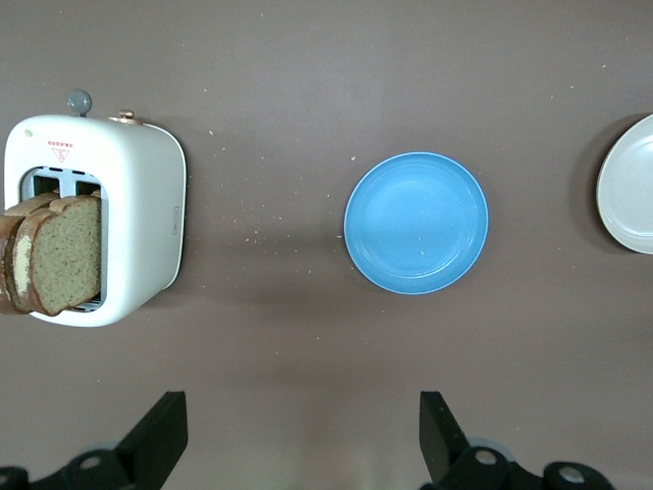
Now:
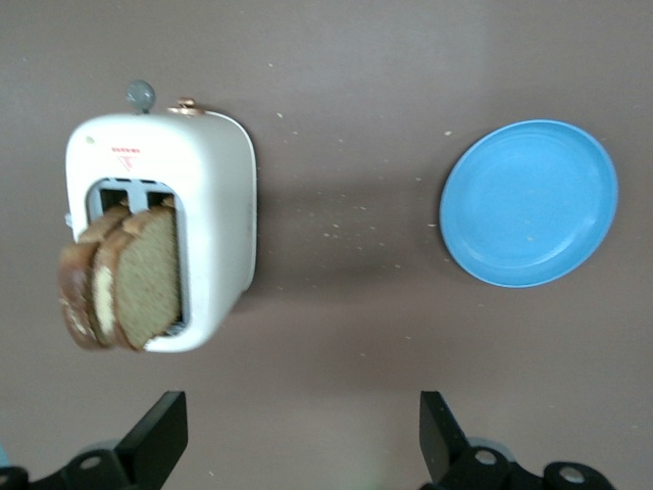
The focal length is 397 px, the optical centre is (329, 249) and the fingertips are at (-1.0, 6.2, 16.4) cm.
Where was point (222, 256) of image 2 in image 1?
[142, 244]
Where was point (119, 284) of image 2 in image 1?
[37, 251]
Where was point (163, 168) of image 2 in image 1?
[92, 162]
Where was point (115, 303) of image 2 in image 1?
[31, 267]
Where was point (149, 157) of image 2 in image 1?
[80, 152]
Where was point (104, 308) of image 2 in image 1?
[21, 271]
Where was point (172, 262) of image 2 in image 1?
[94, 245]
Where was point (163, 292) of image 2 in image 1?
[82, 269]
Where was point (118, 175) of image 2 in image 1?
[52, 164]
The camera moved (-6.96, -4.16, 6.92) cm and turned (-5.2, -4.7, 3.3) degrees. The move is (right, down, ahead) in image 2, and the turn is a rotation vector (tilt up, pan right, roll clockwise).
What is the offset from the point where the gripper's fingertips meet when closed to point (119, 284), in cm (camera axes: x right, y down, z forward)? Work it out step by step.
Same point in image 1: (37, 251)
Lens distortion: small
Corrected for the turn = (37, 251) rotated by (5.2, 4.7, -3.3) degrees = (84, 231)
Shift in y = 231 - 284 = -53 px
Pixels from centre = 231 - 249 = -18 px
Depth = (focal length * move down - pixels from centre * move ahead) / shift = (397 * (-4.16) - (-18) * 6.92) / (-53) = (-1651.52 - (-124.56)) / (-53) = -1526.96 / (-53) = 28.8 cm
Right of the camera = (x - centre x) * depth / focal length = (119 - 329) * 28.8 / 397 = -15.2 cm
Down from the camera = (y - centre y) * depth / focal length = (284 - 249) * 28.8 / 397 = 2.5 cm
From the fingertips = (right, down, depth) - fingertips = (-15.2, 2.5, 28.8) - (-1.0, 6.2, 16.4) = (-14.2, -3.7, 12.4) cm
Between the fingers? no
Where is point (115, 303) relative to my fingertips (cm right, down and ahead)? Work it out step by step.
Same point in image 1: (31, 267)
Lens distortion: small
Corrected for the turn = (31, 267) rotated by (5.2, 4.7, -3.3) degrees = (80, 246)
Shift in y = 246 - 303 = -57 px
Pixels from centre = 246 - 249 = -3 px
Depth = (focal length * move down - pixels from centre * move ahead) / shift = (397 * (-4.16) - (-3) * 6.92) / (-57) = (-1651.52 - (-20.76)) / (-57) = -1630.76 / (-57) = 28.6 cm
Right of the camera ~ -15.6 cm
Down from the camera ~ 4.0 cm
From the fingertips = (right, down, depth) - fingertips = (-15.6, 4.0, 28.6) - (-1.0, 6.2, 16.4) = (-14.6, -2.2, 12.2) cm
Between the fingers? no
